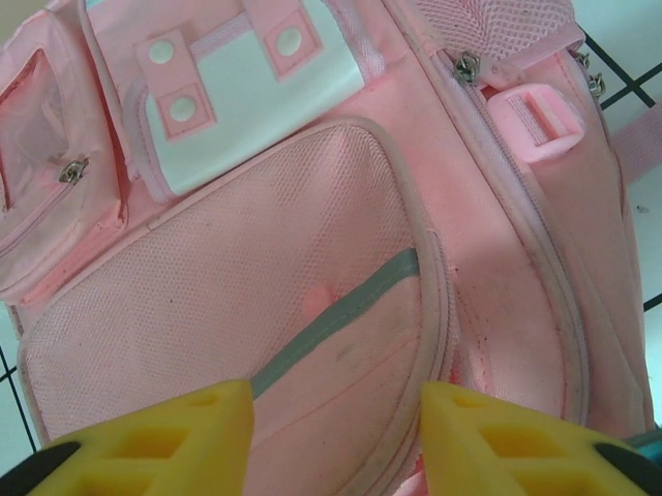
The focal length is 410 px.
Operator: Which half of the photo should I crop off to keep the metal zip slider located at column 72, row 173, left or right?
Robot: right
Operator: If the image were mistakenly rotated a full 360 degrees, which side of centre would the metal zip slider land on, left or right?
Robot: left
